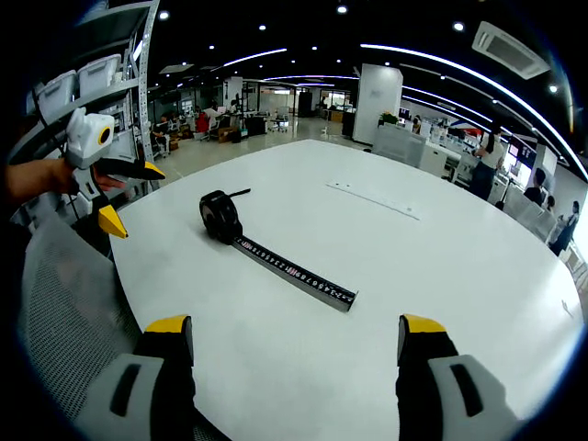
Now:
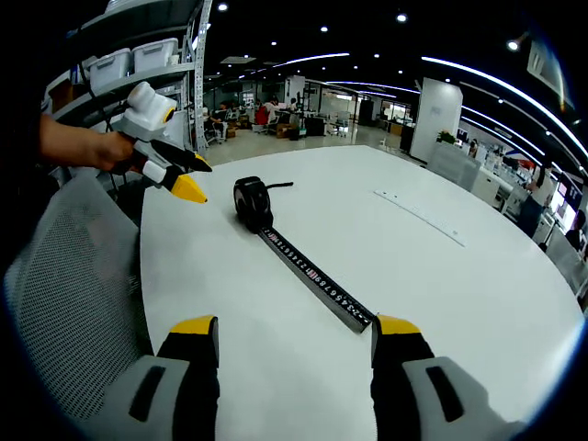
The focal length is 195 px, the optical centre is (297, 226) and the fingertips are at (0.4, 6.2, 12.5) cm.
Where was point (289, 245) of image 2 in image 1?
[264, 249]
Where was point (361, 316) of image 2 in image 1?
[344, 297]
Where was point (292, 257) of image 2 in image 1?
[269, 260]
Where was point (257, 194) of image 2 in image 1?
[225, 207]
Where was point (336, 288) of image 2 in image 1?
[317, 279]
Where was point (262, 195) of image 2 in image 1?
[229, 207]
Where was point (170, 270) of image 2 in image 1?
[150, 291]
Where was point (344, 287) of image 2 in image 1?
[323, 276]
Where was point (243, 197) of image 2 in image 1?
[211, 212]
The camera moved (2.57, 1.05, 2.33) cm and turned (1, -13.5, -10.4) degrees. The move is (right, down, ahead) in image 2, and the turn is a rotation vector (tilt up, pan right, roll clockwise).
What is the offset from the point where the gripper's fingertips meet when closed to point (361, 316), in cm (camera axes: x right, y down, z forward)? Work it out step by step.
In image 1: (344, 297)
Lens distortion: too large to triangulate
Depth by eye ≈ 20.1 cm
Right of the camera ≈ 7.5 cm
Down from the camera ≈ 10.5 cm
From the fingertips = (right, down, depth) − fingertips = (7.5, 10.5, 20.1) − (0.4, 6.2, 12.5) = (7.1, 4.3, 7.6) cm
Would closing now pinch that exact spot? no
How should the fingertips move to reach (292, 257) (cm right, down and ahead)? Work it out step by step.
In image 1: (269, 260)
Lens distortion: small
With the camera's turn undone = (269, 260) rotated by (-1, 13.5, 10.4) degrees = (309, 262)
Shift in x = 309 − 292 = 17 px
Pixels from centre = 309 − 297 = 12 px
Depth = (focal length × move right − pixels from centre × move ahead) ÷ shift = (195 × 2.57 − 12 × 2.33) ÷ 17 = (501.15 − 27.96) ÷ 17 = 473.19 ÷ 17 = 27.8 cm
Right of the camera = (x − centre x) × depth ÷ focal length = (292 − 297) × 27.8 ÷ 195 = -0.7 cm
Down from the camera = (y − centre y) × depth ÷ focal length = (257 − 226) × 27.8 ÷ 195 = 4.4 cm
From the fingertips = (right, down, depth) − fingertips = (-0.7, 4.4, 27.8) − (0.4, 6.2, 12.5) = (-1.1, -1.8, 15.3) cm
Would closing now pinch that exact spot? no
